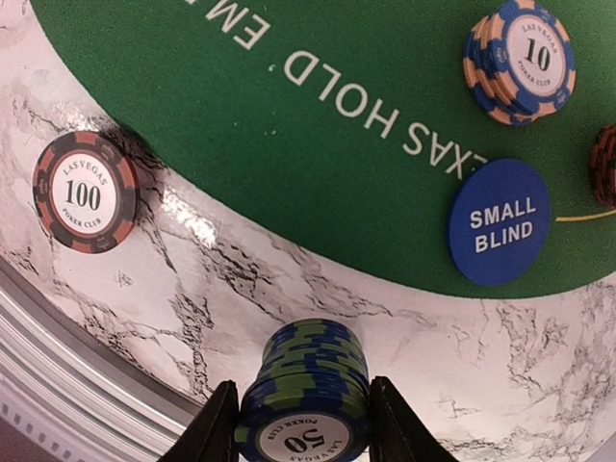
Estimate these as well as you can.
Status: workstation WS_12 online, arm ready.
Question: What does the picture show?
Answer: A gripper at a stack of poker chips on a marble-patterned surface, near a green Texas Hold'em mat with more chips and a blue small blind button.

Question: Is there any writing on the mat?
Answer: Yes, there is.

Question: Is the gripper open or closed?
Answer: It is partly open, with its fingers on either side of a chip stack.

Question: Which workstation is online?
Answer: WS_12

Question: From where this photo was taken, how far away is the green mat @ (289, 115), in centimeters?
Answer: ~9 centimetres

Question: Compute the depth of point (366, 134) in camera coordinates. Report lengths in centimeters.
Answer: ~10 centimetres

